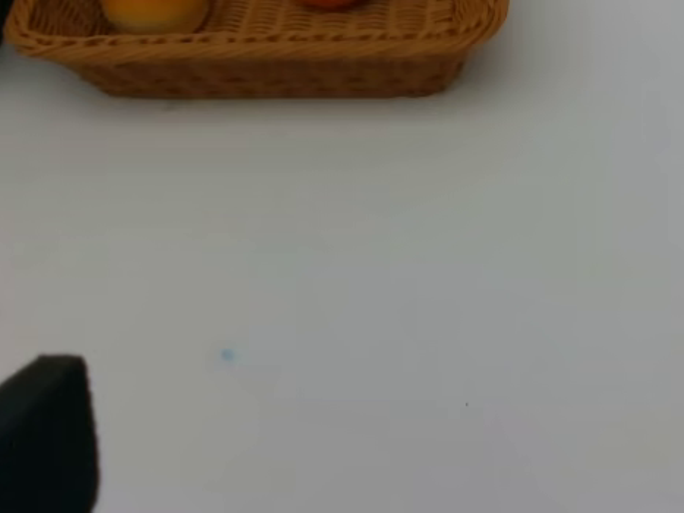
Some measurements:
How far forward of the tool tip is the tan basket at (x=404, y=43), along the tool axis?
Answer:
Around 37.7 centimeters.
